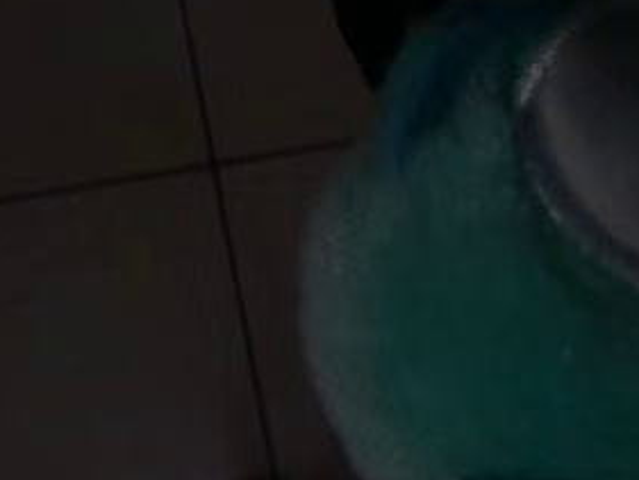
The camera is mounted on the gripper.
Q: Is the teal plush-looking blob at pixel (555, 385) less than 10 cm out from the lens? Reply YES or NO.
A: YES.
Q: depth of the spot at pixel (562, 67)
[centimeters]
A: 6.3
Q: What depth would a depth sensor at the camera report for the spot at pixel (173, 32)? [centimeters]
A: 66.2
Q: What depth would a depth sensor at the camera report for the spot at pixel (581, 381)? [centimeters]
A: 6.4
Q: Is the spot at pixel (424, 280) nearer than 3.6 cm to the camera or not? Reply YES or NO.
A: NO.
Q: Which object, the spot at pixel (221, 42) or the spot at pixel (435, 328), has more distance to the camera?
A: spot at pixel (221, 42)
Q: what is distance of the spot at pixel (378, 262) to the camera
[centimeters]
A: 7.1
